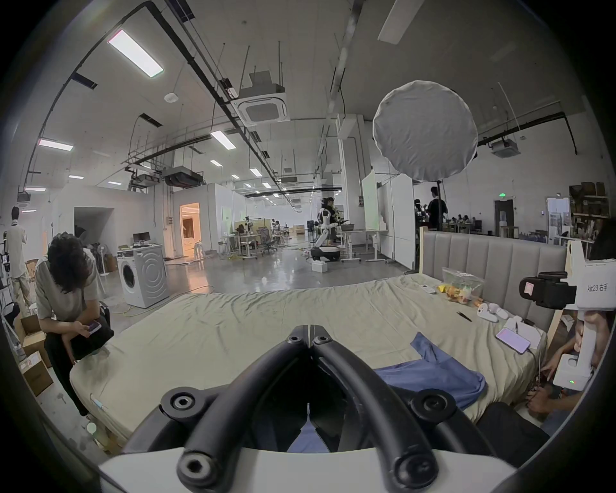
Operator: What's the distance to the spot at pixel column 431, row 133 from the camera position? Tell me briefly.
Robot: 0.96 meters.
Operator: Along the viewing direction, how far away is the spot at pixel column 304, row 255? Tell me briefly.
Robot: 5.46 meters from the camera.
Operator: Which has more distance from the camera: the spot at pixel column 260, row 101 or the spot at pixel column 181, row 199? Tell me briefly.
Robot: The spot at pixel column 181, row 199 is deeper.
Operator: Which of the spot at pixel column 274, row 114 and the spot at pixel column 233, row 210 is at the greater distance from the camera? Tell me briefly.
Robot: The spot at pixel column 233, row 210 lies farther out.
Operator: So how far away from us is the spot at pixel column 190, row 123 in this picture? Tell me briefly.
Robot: 4.63 meters, roughly.
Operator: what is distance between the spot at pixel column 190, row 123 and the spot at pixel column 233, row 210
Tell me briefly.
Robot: Close to 4.24 meters.
